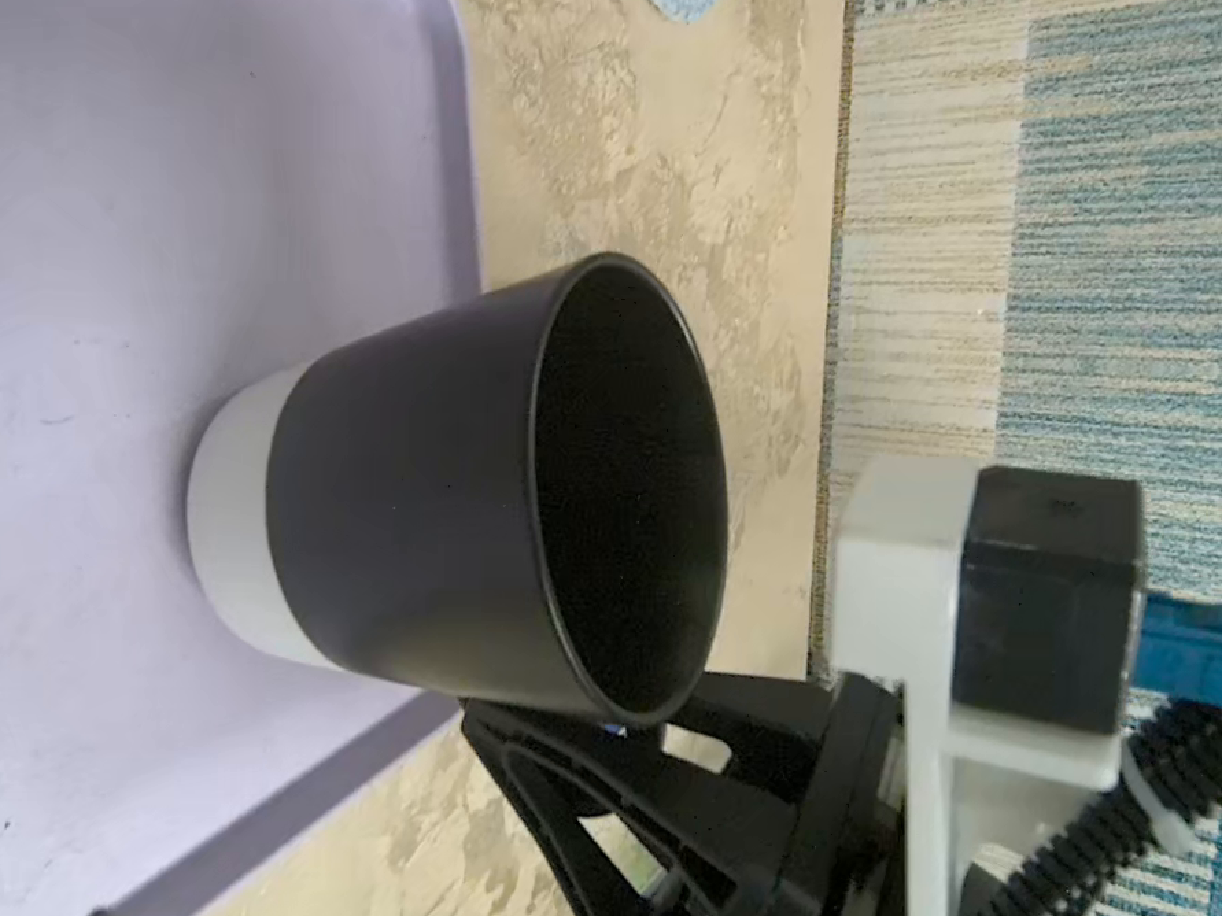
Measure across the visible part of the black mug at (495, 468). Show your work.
Real span ≈ 12.1 cm
Opposite edges: (212, 421), (726, 507)
Apparent span = √((726 - 212)² + (507 - 421)²) = 521 px
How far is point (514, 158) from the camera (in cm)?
31.8
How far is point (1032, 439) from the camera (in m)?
0.603
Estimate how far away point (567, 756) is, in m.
0.213
